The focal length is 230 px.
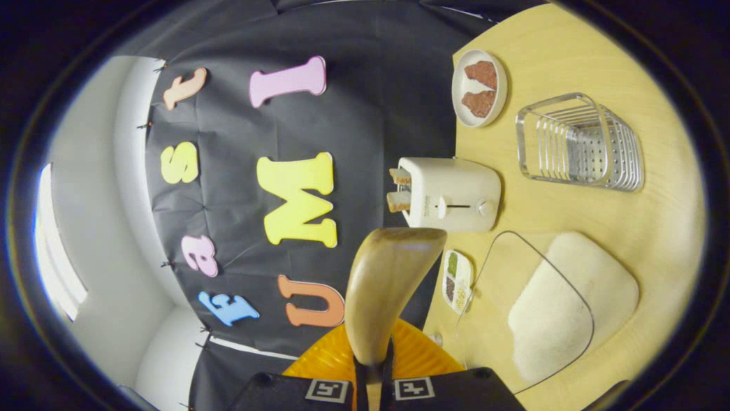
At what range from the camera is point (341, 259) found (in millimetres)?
810

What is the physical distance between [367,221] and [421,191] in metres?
0.42

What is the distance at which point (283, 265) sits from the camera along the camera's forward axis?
0.83 metres

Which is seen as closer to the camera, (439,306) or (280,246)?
(439,306)

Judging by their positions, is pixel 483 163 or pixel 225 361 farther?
pixel 225 361

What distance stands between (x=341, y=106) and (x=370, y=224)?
0.45 meters

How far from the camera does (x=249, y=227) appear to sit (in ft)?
2.72

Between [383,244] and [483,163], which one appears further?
[483,163]

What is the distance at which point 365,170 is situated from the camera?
0.71 m

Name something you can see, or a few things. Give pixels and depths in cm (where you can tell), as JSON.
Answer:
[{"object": "clear rice container", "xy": [550, 314]}, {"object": "wire chopstick holder", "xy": [582, 152]}, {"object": "plate", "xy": [480, 87], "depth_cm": 36.3}]

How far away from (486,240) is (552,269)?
0.21 metres

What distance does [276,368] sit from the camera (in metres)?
0.85

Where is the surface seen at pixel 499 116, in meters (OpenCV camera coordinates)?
(0.253, -0.200, 0.342)

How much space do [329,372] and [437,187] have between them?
326mm

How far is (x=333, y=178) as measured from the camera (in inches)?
28.70

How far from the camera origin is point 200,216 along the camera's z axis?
826 mm

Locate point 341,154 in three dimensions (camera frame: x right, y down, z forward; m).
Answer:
(-0.073, -0.187, 0.699)

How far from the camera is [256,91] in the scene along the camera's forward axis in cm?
64.5
